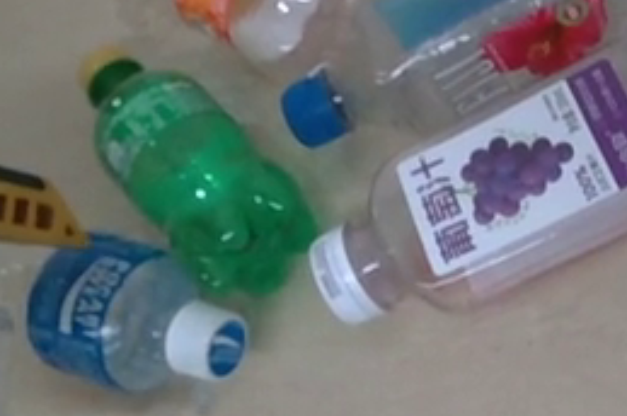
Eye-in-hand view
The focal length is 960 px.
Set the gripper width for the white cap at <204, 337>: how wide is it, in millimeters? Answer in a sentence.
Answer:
The width of the white cap at <204, 337> is 32mm.
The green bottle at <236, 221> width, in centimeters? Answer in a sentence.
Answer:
A gripper closing on the green bottle at <236, 221> needs an opening of about 5.6cm.
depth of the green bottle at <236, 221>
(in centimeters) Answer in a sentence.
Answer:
The z-distance from the camera to the green bottle at <236, 221> is 39.4cm.
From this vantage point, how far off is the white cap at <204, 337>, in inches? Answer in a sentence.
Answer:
The distance from the camera to the white cap at <204, 337> is 15.4in.
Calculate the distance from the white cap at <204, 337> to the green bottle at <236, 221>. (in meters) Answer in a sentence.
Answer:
The straight-line distance between the white cap at <204, 337> and the green bottle at <236, 221> is 0.049m.
